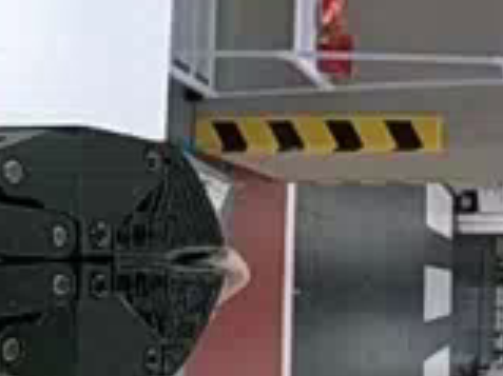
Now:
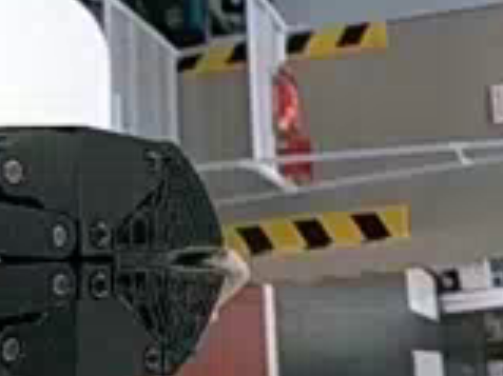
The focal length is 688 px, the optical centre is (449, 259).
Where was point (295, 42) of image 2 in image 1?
out of view
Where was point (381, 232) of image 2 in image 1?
[413, 141]
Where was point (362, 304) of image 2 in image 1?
[382, 213]
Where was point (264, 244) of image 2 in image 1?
[294, 141]
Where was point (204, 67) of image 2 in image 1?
out of view
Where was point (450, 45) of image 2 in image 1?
out of view
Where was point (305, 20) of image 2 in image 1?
out of view
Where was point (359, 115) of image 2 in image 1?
[403, 17]
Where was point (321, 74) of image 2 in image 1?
out of view
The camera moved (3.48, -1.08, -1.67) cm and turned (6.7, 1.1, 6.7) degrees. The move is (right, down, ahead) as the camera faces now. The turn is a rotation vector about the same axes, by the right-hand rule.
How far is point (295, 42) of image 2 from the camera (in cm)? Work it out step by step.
Match in image 1: out of view, so can't triangulate
Estimated depth ≈ 224.6 cm
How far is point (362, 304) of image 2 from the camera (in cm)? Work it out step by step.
Match in image 1: (382, 213)
Lens distortion: small
With the camera's turn undone = (382, 213) rotated by (-6.7, -1.1, -6.7) degrees = (368, 302)
Parallax in x = 368 - 362 = 6 px, too small to triangulate
Estimated depth ≈ 494.3 cm
